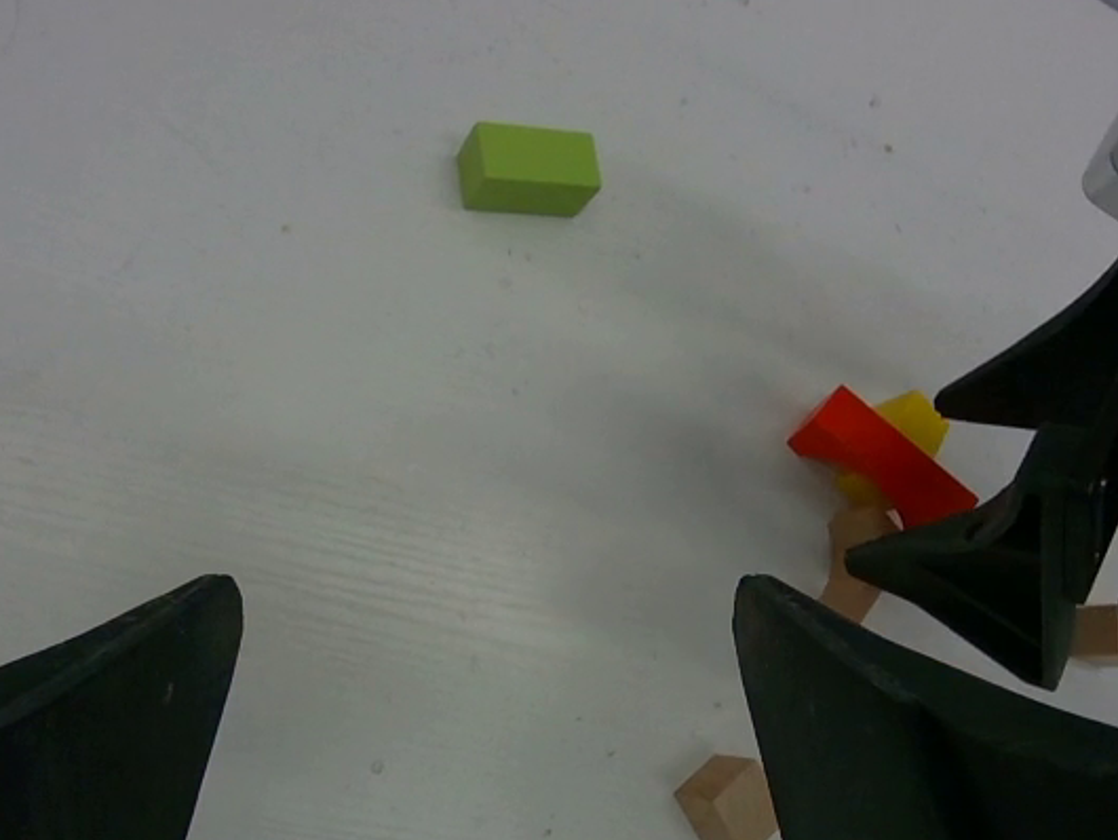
(1) I'd like the real length of the green block at (517,169), please. In mm, please.
Solution: ~53 mm.
(2) I need the width of the green block at (517,169). In mm, please.
Solution: ~30 mm.
(3) How much distance separates the camera from the brown cube at (724,798) (mm)?
Solution: ~277 mm.
